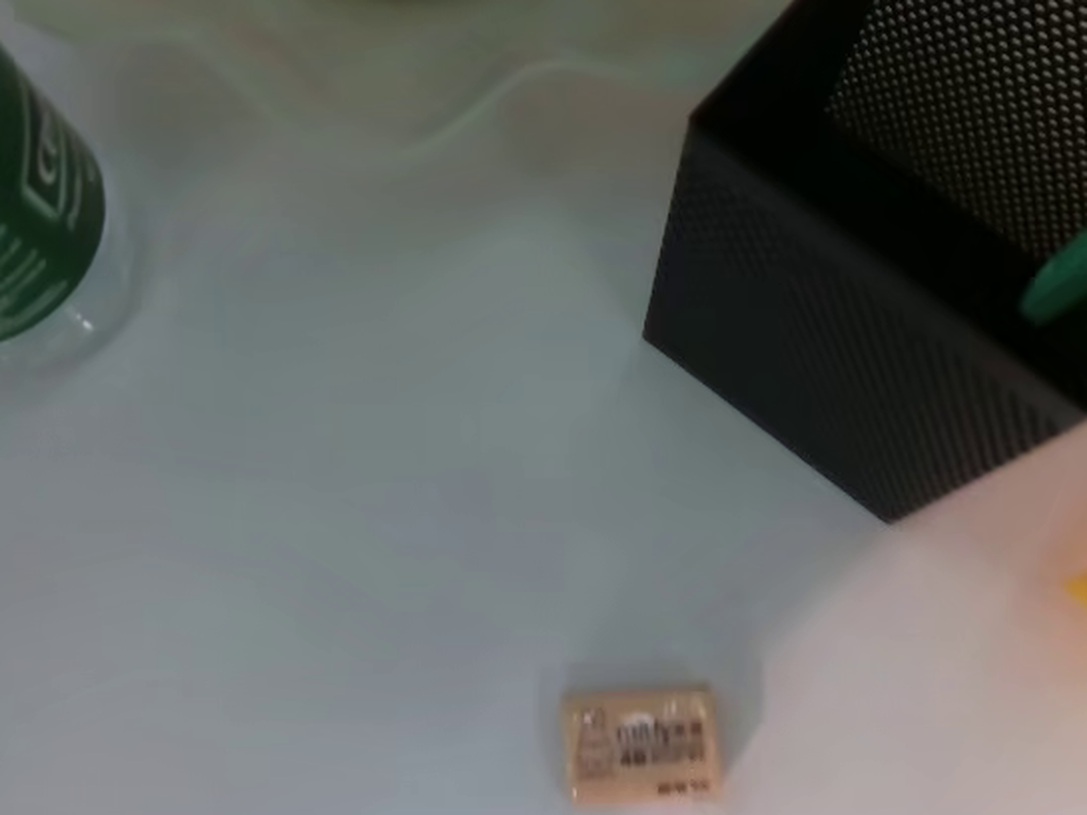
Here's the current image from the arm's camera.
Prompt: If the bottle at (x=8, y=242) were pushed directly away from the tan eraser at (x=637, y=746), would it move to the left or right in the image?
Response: left

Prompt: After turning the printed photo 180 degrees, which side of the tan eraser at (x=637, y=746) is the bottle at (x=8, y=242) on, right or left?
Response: right

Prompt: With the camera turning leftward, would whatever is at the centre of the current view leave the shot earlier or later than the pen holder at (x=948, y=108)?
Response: later

